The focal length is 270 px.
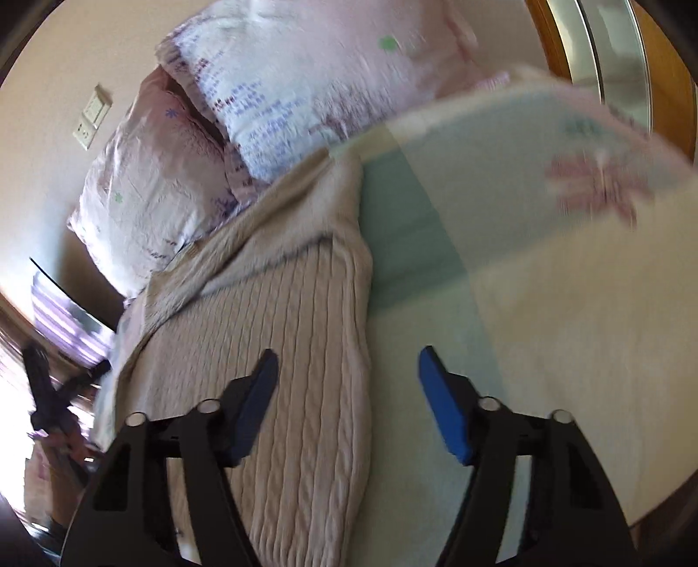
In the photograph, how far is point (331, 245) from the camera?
0.22 meters

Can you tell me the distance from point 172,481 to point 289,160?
1.455ft

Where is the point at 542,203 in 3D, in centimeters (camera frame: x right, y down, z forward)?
(13.2, -5.5, 14.3)

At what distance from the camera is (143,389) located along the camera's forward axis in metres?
0.27

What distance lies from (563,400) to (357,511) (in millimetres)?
110

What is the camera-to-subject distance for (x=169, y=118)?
0.32 m

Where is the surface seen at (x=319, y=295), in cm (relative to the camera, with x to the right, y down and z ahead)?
(-2.1, 0.8, 19.5)

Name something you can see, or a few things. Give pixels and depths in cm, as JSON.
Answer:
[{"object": "patterned bedspread", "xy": [545, 279], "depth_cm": 11.8}, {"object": "sweater", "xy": [302, 332], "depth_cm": 18.4}]

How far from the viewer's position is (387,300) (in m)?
0.17

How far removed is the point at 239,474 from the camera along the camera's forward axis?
0.14 m

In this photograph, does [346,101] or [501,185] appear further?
[346,101]

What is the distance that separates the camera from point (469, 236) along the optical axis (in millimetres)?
162

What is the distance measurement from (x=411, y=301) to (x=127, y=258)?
625 mm

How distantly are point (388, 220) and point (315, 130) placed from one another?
0.23 meters

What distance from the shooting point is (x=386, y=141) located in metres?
0.31

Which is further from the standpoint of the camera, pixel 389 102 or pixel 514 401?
pixel 389 102

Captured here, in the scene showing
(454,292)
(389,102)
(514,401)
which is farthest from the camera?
(389,102)

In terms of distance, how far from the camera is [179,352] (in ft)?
0.88
